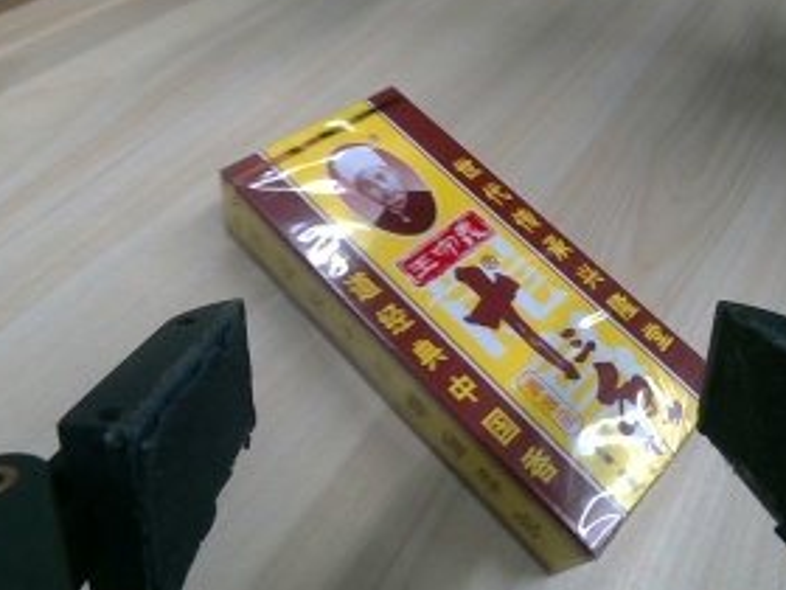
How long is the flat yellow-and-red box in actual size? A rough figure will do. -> ~119 millimeters
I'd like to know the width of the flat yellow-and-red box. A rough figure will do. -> ~60 millimeters
